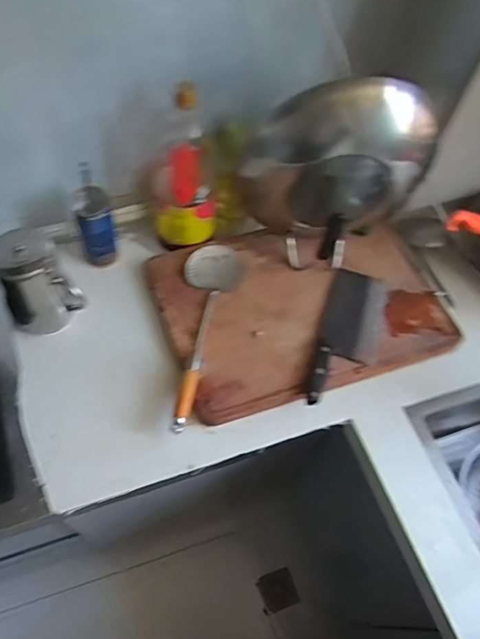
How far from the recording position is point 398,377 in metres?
0.86

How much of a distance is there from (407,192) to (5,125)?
0.69 meters

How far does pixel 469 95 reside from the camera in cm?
101.9

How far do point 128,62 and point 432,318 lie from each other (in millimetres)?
676

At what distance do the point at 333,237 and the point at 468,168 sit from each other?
0.44 meters

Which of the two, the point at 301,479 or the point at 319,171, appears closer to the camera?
the point at 319,171

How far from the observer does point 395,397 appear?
2.791 ft

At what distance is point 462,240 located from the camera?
40.83 inches

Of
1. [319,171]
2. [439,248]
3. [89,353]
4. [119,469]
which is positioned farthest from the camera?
[439,248]

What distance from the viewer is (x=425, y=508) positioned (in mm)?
782

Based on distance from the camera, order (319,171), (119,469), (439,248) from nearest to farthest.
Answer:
(119,469), (319,171), (439,248)

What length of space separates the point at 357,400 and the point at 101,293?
48.5cm

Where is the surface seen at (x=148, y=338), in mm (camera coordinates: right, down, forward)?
(-162, 38, 854)

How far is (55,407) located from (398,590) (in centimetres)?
81.1

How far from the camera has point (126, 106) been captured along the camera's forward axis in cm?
87.0

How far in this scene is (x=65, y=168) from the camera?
905 millimetres

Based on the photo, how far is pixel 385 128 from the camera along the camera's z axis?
2.740 ft

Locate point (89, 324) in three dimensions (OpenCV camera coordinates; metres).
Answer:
(-0.268, 0.012, 0.855)

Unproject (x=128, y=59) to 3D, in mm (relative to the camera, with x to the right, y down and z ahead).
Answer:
(-177, -395, 816)

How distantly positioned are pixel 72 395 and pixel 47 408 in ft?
0.15

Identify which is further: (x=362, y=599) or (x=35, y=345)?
(x=362, y=599)

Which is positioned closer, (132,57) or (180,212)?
(132,57)

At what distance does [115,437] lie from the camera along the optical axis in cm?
77.8
